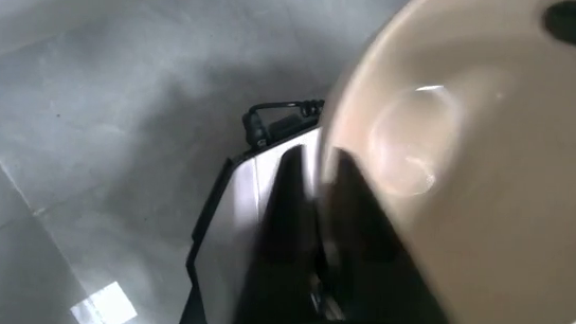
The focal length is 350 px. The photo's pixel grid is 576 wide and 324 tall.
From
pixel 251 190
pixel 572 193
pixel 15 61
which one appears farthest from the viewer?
pixel 15 61

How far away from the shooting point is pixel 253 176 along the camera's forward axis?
443 millimetres

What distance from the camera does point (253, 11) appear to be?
2.091 feet

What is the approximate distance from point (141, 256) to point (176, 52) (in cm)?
38.0

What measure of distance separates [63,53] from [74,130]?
12.6cm

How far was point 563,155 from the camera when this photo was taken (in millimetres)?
163

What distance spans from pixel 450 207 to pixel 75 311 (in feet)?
2.155

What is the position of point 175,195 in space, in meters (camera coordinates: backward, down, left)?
(-0.653, 0.062, 0.212)

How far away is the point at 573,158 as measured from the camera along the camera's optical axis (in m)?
0.161

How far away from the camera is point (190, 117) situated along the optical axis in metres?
0.639

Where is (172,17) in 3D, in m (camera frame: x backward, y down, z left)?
(-0.608, -0.247, 0.200)

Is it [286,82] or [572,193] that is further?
[286,82]

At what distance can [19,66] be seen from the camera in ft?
1.856

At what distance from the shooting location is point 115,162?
2.033 feet

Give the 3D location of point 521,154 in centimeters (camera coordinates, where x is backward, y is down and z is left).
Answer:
(-17.0, -0.4, -11.3)

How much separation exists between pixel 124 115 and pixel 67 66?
0.115 metres

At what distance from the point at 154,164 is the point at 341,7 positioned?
0.457 meters

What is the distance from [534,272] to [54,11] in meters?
0.496

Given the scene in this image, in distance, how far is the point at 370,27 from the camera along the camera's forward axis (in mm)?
697

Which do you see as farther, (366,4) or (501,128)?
(366,4)

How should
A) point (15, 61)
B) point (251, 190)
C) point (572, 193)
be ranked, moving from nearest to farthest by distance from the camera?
point (572, 193), point (251, 190), point (15, 61)

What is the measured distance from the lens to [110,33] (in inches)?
23.18

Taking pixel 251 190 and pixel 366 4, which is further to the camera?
pixel 366 4
